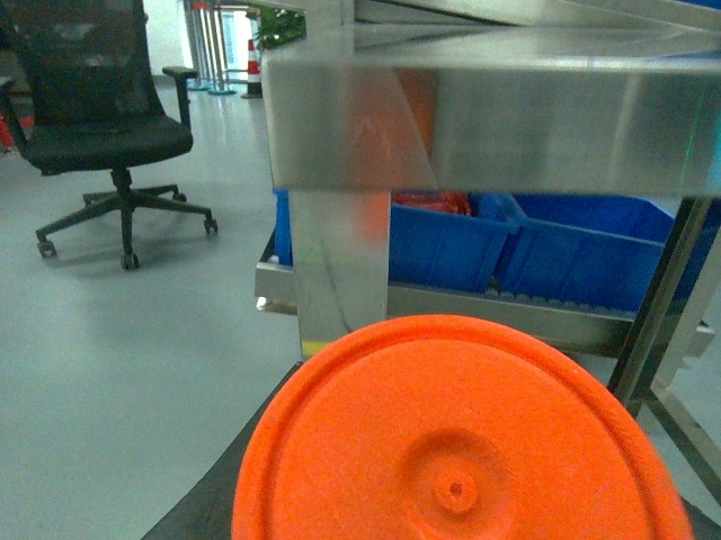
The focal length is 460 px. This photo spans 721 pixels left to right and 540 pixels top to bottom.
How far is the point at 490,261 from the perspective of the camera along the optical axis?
3.034ft

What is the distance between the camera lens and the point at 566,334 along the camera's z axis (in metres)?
0.97

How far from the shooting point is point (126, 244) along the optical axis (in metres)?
1.60

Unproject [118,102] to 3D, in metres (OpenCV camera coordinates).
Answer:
(-0.970, -0.690, 1.751)

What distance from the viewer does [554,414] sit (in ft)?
0.23

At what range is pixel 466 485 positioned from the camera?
0.235ft

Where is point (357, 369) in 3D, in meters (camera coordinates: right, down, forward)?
(-0.002, 0.015, 0.073)

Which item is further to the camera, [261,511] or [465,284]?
[465,284]

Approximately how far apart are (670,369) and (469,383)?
0.97m

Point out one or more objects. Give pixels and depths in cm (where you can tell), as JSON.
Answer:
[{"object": "black office chair", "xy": [108, 125]}, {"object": "round orange disc", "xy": [462, 440], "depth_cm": 7.4}, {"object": "dark strip", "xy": [220, 489], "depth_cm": 7.0}]

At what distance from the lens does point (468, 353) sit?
0.242 ft

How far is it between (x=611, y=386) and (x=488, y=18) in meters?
0.80

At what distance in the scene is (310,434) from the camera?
0.07 metres

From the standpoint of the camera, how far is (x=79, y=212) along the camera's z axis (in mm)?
1703

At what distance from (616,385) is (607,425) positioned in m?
1.05

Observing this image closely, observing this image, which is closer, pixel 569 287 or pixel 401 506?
pixel 401 506

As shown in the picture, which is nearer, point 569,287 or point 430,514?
point 430,514

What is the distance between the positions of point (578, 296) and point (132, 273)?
142.0 centimetres
